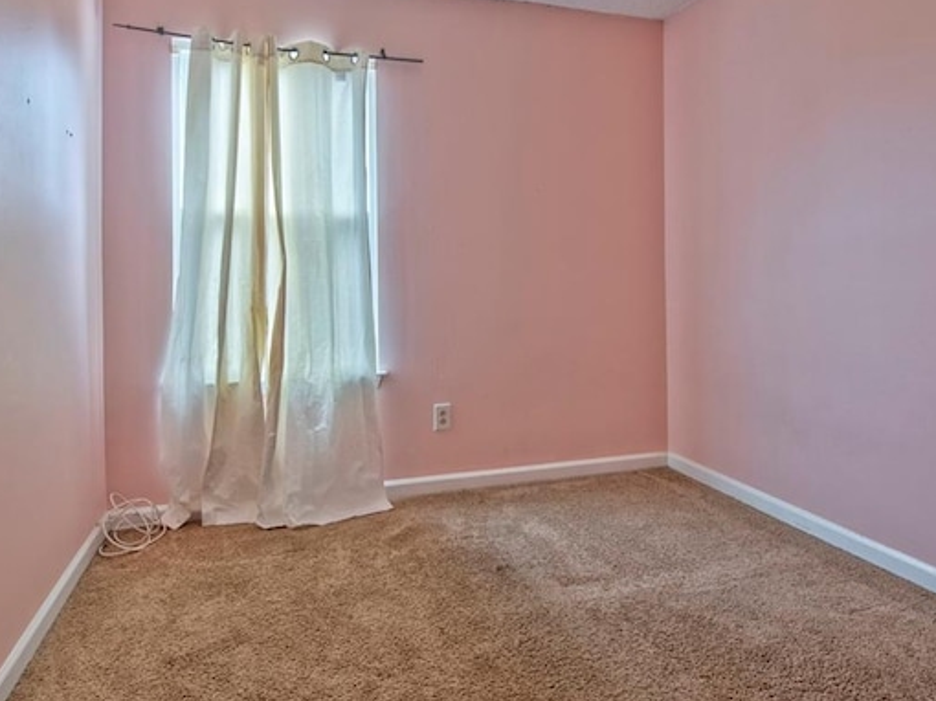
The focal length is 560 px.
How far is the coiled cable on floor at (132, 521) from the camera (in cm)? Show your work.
Endpoints: (101, 526), (167, 527)
Physical size ~ 26.4 cm
Apparent size = sqrt((167 - 101)**2 + (527 - 526)**2) = 66 px
Distance = focal length * physical size / apparent size = 560 * 26.4 / 66 = 224.0 cm
